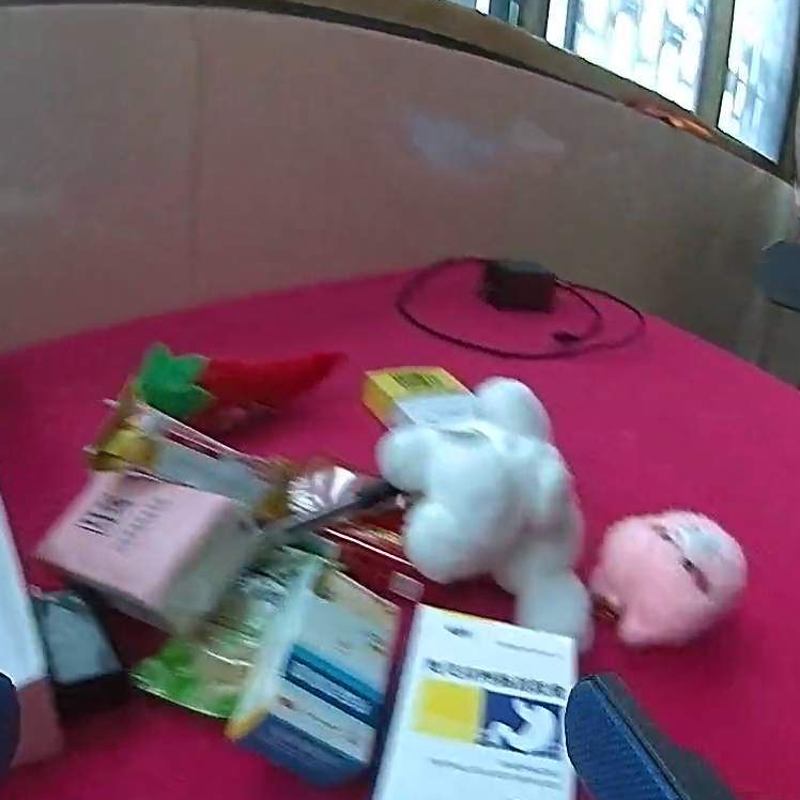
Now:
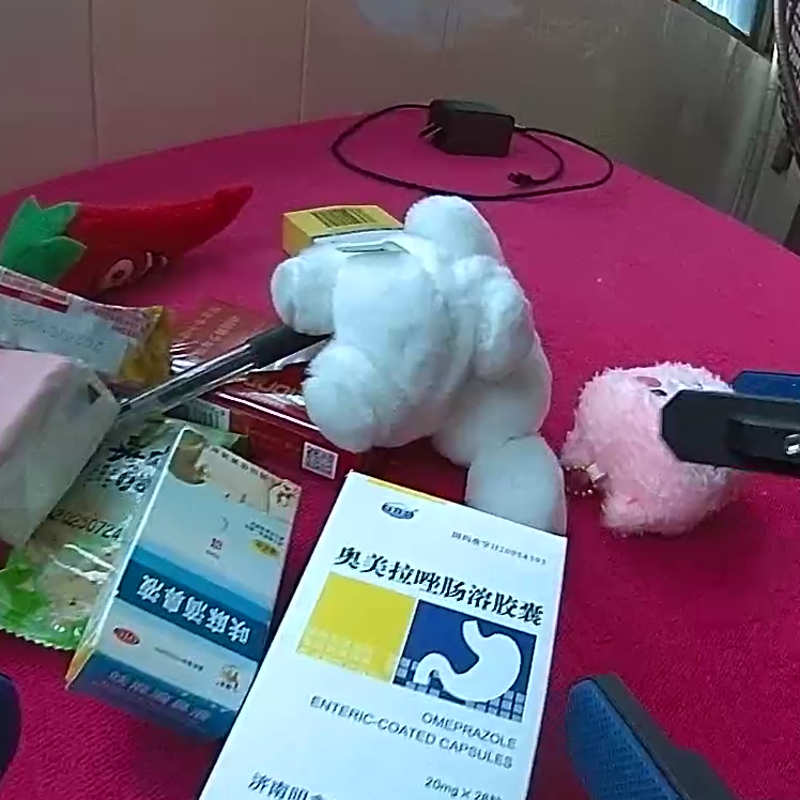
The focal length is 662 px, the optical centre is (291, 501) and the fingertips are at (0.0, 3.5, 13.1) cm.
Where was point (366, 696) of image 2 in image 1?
[460, 753]
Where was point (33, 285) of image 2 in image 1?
[193, 433]
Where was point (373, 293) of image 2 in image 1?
[459, 467]
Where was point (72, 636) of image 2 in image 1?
[223, 707]
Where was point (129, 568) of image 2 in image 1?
[287, 657]
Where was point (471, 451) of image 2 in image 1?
[520, 583]
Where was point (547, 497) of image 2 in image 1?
[576, 618]
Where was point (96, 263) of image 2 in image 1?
[219, 409]
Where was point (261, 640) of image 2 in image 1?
[379, 714]
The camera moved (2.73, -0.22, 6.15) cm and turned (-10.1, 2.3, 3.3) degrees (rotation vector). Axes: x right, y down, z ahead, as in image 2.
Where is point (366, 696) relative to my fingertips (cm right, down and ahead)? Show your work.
Match in image 1: (460, 753)
Lens distortion: too large to triangulate
Estimated depth ~ 10.7 cm
Right of the camera ~ 1.3 cm
Down from the camera ~ 3.3 cm
Offset = (right, down, depth) - fingertips = (1.3, 3.3, 10.7) - (0.0, 3.5, 13.1) = (1.3, -0.2, -2.4) cm
If I closed now, would that point be between the fingertips? yes
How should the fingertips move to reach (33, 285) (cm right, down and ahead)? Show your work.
Match in image 1: (193, 433)
Lens distortion: too large to triangulate
Estimated depth ~ 18.0 cm
Right of the camera ~ -7.7 cm
Down from the camera ~ -6.5 cm
Offset = (right, down, depth) - fingertips = (-7.7, -6.5, 18.0) - (0.0, 3.5, 13.1) = (-7.7, -10.0, 4.9) cm
If I closed now, would that point be between the fingertips? no
